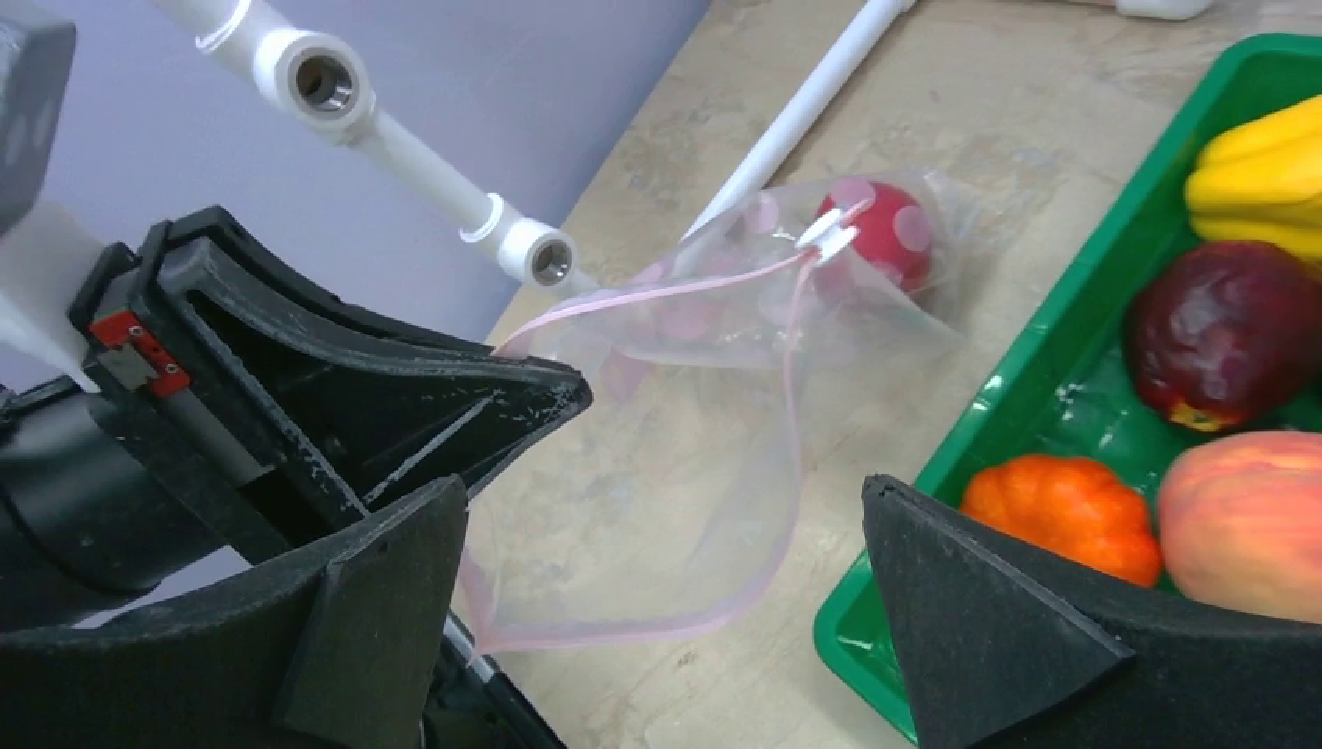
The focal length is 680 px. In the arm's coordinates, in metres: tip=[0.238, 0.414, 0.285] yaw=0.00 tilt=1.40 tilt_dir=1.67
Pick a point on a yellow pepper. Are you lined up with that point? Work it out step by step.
Yellow pepper: at (1255, 180)
Going straight down, the gripper lands at: (934, 674)
Offset right in the image ≈ 0.195 m
Offset up in the image ≈ 0.183 m
Image right, in the arm's axes = (cos(yaw), sin(yaw)) = (cos(0.00), sin(0.00)) = (1.000, 0.000)
Image up, in the arm's axes = (-sin(yaw), cos(yaw)) = (0.000, 1.000)
Move = offset right × image right + offset up × image up = 0.195 × (1.000, 0.000) + 0.183 × (0.000, 1.000) = (0.195, 0.183) m
Target = tip + move = (0.238, 0.414) + (0.195, 0.183) = (0.433, 0.597) m
Length of the move = √(0.195² + 0.183²) = 0.267 m
Lined up (within 0.02 m)? 0.267 ≥ 0.02, so no
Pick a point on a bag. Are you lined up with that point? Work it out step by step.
Bag: at (630, 526)
Going straight down, the gripper lands at: (934, 674)
Offset right in the image ≈ -0.183 m
Offset up in the image ≈ 0.109 m
Image right, in the arm's axes = (cos(yaw), sin(yaw)) = (cos(0.00), sin(0.00)) = (1.000, 0.000)
Image up, in the arm's axes = (-sin(yaw), cos(yaw)) = (0.000, 1.000)
Move = offset right × image right + offset up × image up = -0.183 × (1.000, 0.000) + 0.109 × (0.000, 1.000) = (-0.183, 0.109) m
Target = tip + move = (0.238, 0.414) + (-0.183, 0.109) = (0.055, 0.523) m
Length of the move = √((-0.183)² + 0.109²) = 0.213 m
Lined up (within 0.02 m)? 0.213 ≥ 0.02, so no
